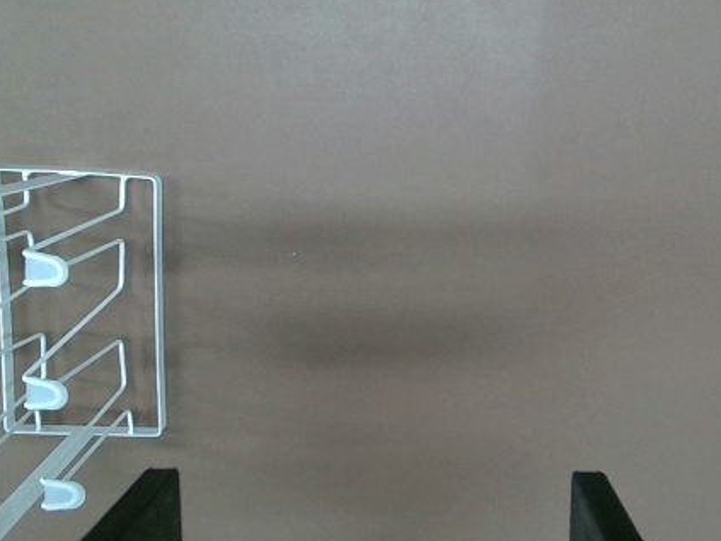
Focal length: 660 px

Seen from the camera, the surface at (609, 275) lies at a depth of fifty-five centimetres.
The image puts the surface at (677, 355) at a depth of fifty-six centimetres.
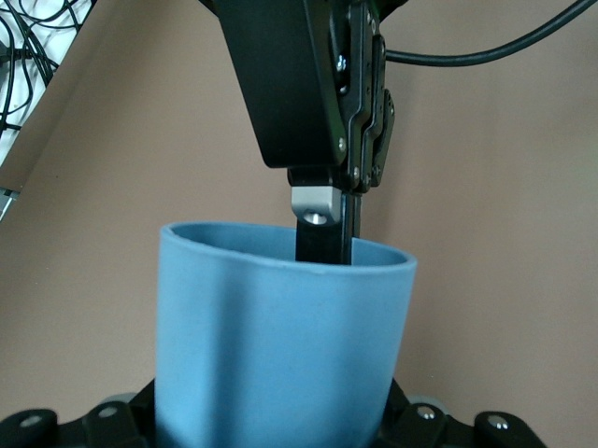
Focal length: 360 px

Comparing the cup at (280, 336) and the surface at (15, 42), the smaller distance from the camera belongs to the cup at (280, 336).
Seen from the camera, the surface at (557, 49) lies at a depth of sixty-four centimetres.
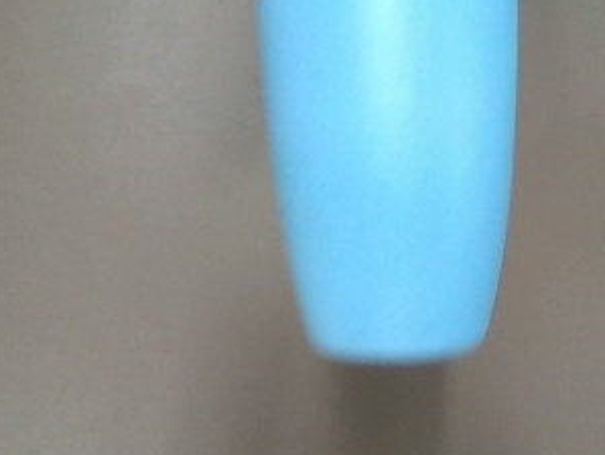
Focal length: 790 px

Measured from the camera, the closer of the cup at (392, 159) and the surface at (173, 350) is the cup at (392, 159).
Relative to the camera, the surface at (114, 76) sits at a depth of sixty-three centimetres.
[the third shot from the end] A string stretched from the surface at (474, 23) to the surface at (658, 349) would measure thirty-two centimetres.
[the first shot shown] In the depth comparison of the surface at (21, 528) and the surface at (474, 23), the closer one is the surface at (474, 23).
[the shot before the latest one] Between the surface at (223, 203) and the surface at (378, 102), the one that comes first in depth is the surface at (378, 102).
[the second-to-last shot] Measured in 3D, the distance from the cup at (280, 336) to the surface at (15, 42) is seventy centimetres.
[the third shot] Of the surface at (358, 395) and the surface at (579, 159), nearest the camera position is the surface at (358, 395).
